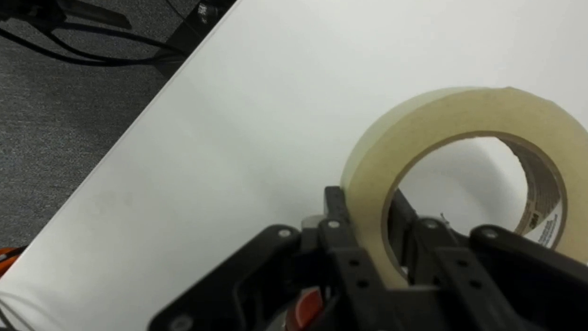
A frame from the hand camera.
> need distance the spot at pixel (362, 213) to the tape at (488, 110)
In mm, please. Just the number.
66
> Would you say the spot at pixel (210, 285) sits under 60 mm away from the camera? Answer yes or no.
no
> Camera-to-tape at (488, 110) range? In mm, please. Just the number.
137
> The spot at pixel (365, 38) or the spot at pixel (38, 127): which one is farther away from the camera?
spot at pixel (38, 127)
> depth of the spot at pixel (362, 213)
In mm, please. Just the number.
153
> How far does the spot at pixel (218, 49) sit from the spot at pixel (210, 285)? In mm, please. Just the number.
197
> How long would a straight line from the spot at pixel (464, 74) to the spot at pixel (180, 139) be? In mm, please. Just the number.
214
